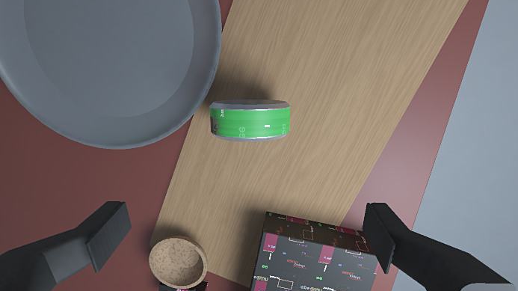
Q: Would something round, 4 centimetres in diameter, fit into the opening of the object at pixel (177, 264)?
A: Yes
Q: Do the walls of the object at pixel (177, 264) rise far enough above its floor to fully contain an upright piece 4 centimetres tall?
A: No
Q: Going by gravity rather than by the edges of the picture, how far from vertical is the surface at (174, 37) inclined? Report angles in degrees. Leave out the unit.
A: 90
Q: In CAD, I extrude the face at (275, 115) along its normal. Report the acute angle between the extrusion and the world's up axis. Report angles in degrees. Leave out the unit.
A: 42
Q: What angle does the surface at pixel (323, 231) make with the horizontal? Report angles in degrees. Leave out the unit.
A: 90
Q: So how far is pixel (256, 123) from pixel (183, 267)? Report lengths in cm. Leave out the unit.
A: 27
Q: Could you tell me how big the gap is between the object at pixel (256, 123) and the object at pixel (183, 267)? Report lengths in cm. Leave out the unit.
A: 16
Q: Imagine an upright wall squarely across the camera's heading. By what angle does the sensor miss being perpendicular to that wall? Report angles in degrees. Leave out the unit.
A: 15
